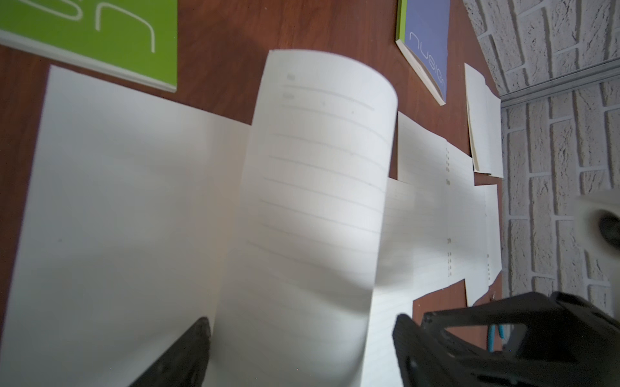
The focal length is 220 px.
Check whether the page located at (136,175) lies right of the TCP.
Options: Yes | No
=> No
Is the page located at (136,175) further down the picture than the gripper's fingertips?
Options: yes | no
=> no
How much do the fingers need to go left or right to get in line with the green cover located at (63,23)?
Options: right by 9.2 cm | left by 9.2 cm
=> left by 9.2 cm
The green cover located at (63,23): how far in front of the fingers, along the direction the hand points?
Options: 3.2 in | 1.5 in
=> 1.5 in
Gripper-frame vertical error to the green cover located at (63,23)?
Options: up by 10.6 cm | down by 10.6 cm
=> up by 10.6 cm
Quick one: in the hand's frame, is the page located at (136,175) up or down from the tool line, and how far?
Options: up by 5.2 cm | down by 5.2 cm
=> up by 5.2 cm
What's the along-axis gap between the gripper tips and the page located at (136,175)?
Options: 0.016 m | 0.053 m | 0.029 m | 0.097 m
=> 0.029 m
